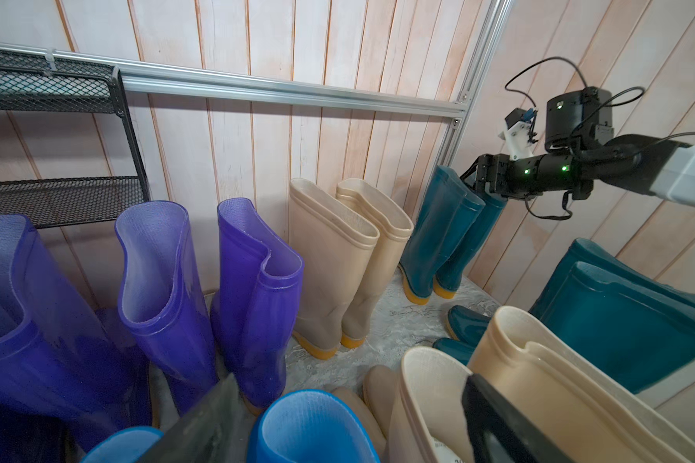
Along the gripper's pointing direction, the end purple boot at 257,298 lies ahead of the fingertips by 13.7 centimeters.
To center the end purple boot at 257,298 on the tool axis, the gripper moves 8.9 centimeters left and 7.3 centimeters down.
